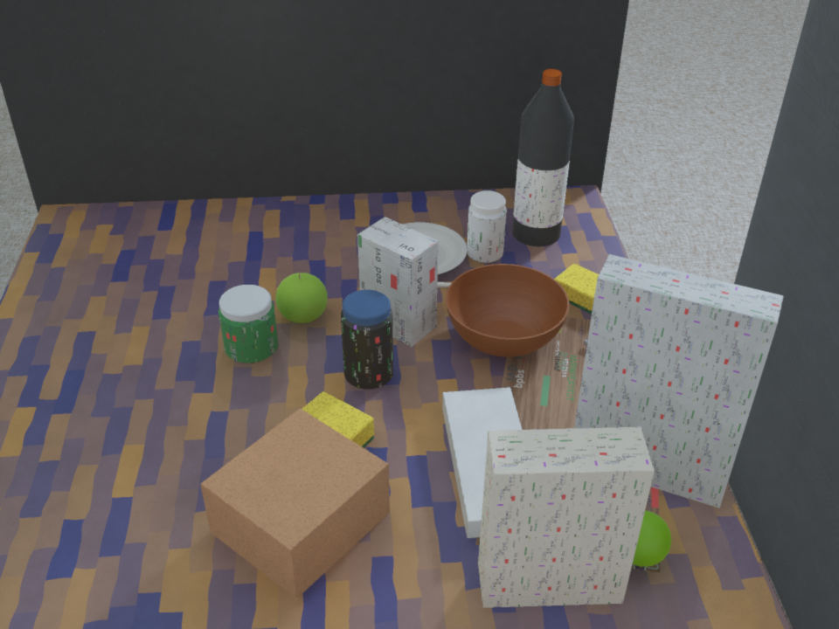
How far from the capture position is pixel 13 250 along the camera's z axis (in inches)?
112.44

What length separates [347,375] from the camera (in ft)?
4.58

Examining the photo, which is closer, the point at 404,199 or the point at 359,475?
the point at 359,475

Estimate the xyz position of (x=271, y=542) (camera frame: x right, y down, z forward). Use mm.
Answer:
(-170, 261, 1083)

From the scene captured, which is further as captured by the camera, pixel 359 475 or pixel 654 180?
pixel 654 180

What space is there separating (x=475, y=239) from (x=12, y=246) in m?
1.82

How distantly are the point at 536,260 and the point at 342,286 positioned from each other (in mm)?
344

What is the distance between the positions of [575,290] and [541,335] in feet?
0.61

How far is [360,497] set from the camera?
1.14 meters

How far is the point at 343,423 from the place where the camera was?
128.9 centimetres

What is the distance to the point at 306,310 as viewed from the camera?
147.7 centimetres

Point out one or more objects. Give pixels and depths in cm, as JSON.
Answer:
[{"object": "bottle", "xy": [543, 164], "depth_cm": 159.2}]

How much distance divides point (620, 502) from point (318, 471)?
368 mm

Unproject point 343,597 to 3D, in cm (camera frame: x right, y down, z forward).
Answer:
(-9.1, 33.5, 112.0)

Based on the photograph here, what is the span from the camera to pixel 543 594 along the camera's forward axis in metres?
1.10

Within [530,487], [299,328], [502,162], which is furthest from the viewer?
[502,162]

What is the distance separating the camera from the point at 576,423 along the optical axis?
1243 millimetres

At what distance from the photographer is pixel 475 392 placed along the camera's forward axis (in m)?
1.35
